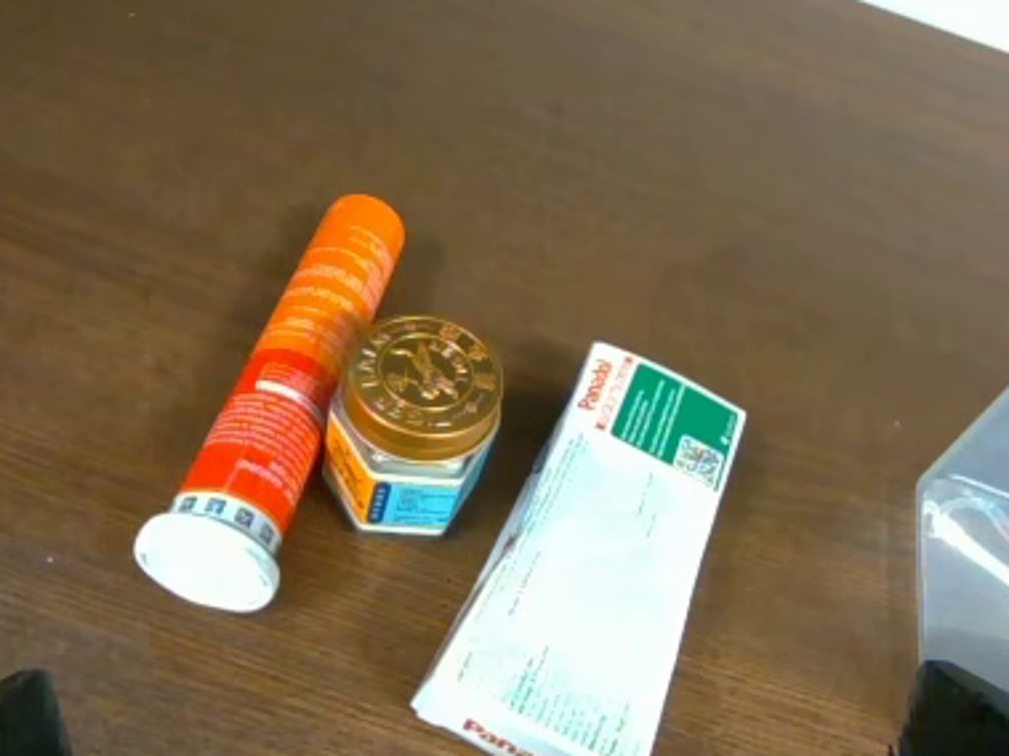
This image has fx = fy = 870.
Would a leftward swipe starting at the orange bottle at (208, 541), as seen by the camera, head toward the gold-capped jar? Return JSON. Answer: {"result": "no"}
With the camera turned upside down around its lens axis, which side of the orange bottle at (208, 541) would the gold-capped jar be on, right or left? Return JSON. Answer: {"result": "left"}
